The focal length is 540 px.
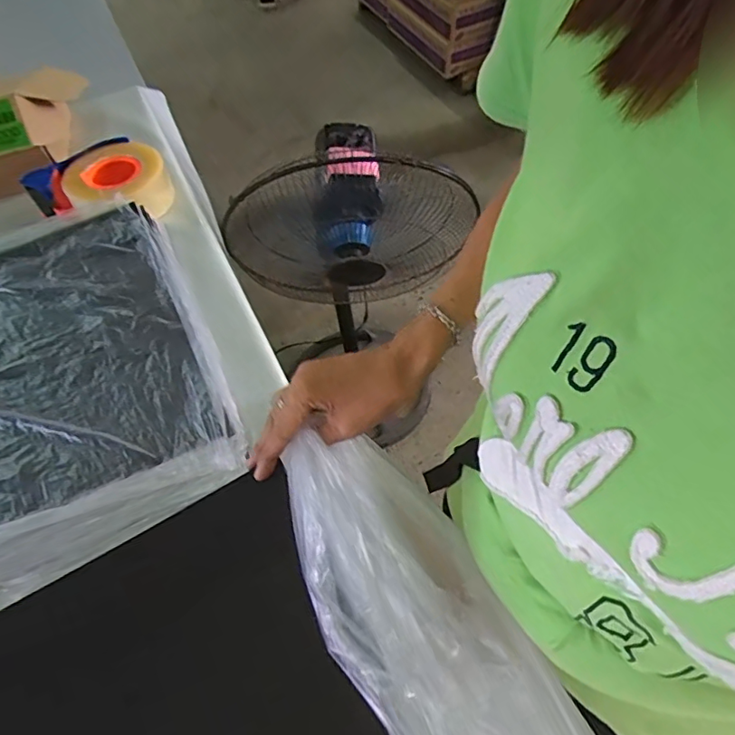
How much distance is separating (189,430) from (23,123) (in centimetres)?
53.8

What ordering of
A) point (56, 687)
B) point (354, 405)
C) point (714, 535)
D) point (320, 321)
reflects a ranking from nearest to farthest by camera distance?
point (714, 535), point (354, 405), point (56, 687), point (320, 321)

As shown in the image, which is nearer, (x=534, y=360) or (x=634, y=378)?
(x=634, y=378)

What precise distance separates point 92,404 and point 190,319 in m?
0.130

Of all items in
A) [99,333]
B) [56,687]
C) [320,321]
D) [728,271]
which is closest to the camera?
[728,271]

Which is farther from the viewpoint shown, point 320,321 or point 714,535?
point 320,321

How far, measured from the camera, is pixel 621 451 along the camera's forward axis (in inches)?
8.19

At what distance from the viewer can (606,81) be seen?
169 millimetres

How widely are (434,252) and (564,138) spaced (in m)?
0.857

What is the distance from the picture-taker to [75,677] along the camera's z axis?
44.4 centimetres

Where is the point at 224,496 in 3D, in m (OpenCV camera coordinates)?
(-0.119, 0.108, 0.454)

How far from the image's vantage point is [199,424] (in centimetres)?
49.3

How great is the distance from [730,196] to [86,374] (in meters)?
0.562

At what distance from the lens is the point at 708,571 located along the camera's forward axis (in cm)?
19.0

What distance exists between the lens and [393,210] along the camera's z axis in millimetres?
959

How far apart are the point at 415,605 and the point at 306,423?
153 mm

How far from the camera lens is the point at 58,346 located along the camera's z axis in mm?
582

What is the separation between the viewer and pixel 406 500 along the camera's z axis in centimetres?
45.0

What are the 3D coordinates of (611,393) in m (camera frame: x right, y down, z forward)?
(0.093, 0.010, 0.207)

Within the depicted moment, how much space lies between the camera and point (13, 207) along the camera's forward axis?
0.809 m

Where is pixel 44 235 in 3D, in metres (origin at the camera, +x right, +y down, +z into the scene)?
(-0.397, -0.162, 0.668)

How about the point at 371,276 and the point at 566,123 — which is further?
the point at 371,276

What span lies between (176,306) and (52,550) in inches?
10.51
